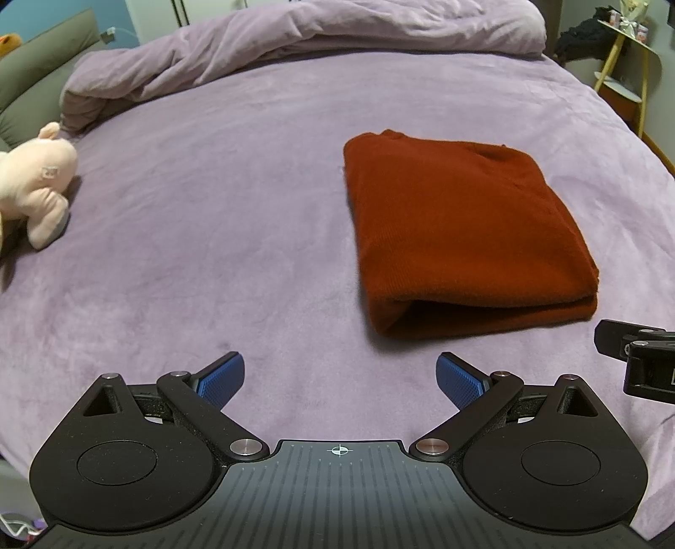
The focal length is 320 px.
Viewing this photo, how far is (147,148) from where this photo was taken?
52.3cm

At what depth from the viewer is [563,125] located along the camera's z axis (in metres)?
0.41

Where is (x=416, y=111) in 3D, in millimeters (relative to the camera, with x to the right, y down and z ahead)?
(128, -273, 452)

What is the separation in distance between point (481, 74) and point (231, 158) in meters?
0.56

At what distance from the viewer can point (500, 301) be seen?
0.720 ft

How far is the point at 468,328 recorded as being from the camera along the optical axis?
234mm

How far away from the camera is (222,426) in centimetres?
6.8

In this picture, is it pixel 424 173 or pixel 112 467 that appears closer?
pixel 112 467

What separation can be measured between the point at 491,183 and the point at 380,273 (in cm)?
15.8

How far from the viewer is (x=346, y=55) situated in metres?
0.67

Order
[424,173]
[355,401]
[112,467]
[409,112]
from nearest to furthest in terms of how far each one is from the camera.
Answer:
[112,467] < [355,401] < [424,173] < [409,112]

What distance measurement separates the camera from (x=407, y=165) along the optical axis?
28.9 cm

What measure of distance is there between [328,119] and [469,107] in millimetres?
245

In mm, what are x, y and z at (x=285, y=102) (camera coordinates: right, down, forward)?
(-100, -336, 530)

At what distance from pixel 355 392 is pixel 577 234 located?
264 millimetres

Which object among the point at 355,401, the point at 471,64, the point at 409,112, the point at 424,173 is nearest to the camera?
the point at 355,401

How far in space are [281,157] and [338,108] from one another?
0.16 m

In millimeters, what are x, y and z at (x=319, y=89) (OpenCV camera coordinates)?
(-36, -376, 545)

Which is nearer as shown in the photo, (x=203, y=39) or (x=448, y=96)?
(x=448, y=96)

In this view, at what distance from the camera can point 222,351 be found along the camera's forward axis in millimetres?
259

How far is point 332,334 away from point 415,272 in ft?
0.28

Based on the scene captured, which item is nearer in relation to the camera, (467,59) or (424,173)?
(424,173)

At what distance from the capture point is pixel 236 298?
292 mm
